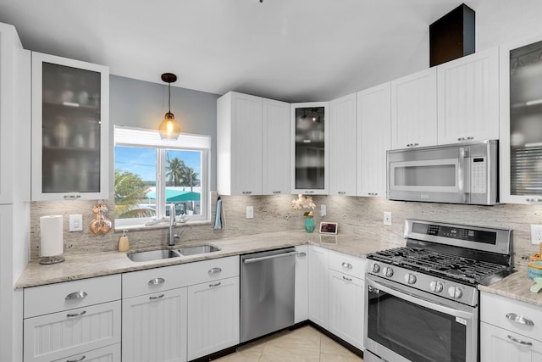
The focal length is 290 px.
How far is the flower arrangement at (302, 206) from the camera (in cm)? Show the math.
Opposite edges: (292, 205), (315, 205)
True size ≈ 28.5 cm
Size in the image = 315 - 292 = 23 px
Distance = focal length · true size / size in the image = 290 · 28.5 / 23 = 359.3 cm
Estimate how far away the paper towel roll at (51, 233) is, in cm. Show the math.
Opposite edges: (51, 215), (51, 256)
True size ≈ 29.8 cm
Size in the image = 256 - 215 = 41 px
Distance = focal length · true size / size in the image = 290 · 29.8 / 41 = 210.8 cm
